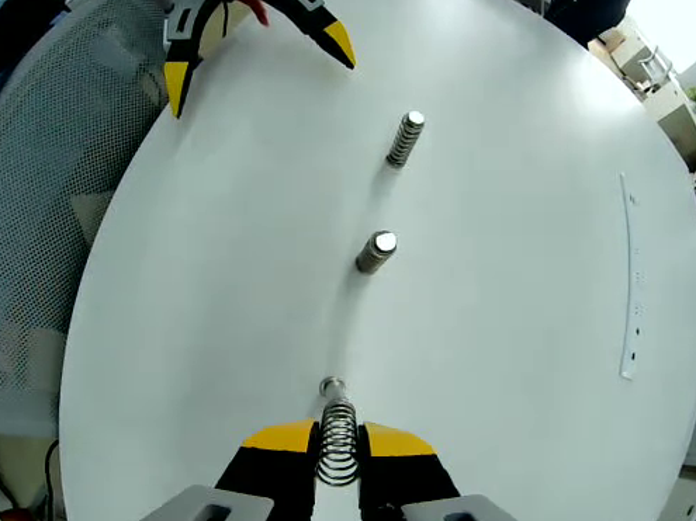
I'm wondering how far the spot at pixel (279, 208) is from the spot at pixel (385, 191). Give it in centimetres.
8.4 centimetres

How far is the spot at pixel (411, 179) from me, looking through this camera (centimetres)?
23.8 centimetres

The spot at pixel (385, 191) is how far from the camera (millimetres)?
232 millimetres

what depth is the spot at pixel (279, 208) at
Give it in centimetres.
21.7 centimetres

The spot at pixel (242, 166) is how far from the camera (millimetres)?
221 millimetres

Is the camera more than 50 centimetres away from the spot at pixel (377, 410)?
No

